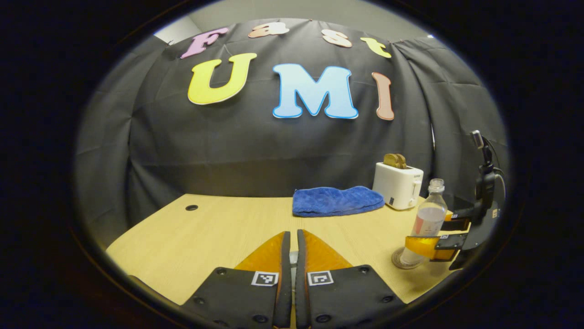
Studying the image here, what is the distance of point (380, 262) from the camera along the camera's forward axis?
0.707ft

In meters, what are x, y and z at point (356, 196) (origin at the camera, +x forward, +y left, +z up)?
(0.548, -0.270, -0.127)

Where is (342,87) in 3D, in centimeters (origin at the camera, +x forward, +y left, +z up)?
(54.5, -24.1, 42.4)

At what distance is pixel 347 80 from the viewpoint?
53.6cm

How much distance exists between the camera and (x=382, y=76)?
1.717ft

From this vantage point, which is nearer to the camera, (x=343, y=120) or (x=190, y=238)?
(x=190, y=238)

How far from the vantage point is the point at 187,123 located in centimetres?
52.1

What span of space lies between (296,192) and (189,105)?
0.687 m

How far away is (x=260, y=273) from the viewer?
5.7 centimetres

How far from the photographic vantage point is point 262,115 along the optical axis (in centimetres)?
56.9

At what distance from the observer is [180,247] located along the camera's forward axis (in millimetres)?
250

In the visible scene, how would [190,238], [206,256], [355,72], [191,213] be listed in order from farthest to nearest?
1. [355,72]
2. [191,213]
3. [190,238]
4. [206,256]

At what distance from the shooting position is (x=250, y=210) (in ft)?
1.742

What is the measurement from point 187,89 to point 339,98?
2.402 ft

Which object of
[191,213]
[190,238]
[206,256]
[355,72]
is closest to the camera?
[206,256]

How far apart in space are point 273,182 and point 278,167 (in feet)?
0.267

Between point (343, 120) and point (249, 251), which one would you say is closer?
point (249, 251)

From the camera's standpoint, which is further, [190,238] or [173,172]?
[173,172]

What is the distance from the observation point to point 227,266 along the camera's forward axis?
0.752 ft

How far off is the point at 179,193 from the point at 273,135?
61.8 centimetres

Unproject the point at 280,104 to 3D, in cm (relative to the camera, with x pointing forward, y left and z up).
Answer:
(56.5, 4.3, 30.9)

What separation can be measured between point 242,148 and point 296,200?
0.333 meters

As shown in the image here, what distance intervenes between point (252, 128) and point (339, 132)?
0.375m
